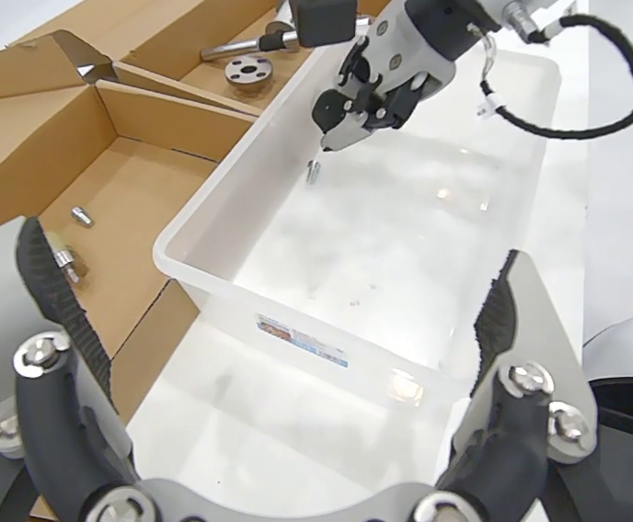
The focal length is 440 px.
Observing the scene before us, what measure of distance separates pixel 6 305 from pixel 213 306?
0.719 ft

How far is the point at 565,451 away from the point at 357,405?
22.5 centimetres

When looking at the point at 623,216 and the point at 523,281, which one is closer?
the point at 523,281

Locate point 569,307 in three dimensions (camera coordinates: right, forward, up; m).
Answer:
(0.186, 0.336, -0.034)

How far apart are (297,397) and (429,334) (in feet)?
0.342

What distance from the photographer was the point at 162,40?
0.461 m

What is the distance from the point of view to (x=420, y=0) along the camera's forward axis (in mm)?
283

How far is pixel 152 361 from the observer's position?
0.306 meters

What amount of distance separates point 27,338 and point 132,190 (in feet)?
1.194

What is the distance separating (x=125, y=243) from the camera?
37.6cm

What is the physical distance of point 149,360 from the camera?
0.302 meters

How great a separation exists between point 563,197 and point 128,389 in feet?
1.271

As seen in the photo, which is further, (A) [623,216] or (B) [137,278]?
(A) [623,216]

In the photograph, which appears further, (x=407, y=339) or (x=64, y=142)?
(x=64, y=142)

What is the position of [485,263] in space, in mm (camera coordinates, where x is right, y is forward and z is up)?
(134, 360, -2)

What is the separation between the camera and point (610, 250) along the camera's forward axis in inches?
43.29

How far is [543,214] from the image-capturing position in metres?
0.386

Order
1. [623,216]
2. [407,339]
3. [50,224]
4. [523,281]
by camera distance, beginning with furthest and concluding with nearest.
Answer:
[623,216] → [50,224] → [407,339] → [523,281]

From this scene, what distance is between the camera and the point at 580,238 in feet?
1.214

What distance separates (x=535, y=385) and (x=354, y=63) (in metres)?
0.309

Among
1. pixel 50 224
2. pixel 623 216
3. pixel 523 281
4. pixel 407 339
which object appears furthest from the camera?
pixel 623 216

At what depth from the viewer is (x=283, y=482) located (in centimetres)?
27.5

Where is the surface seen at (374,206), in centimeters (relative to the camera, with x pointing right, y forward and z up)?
(5.1, 39.9, 4.9)
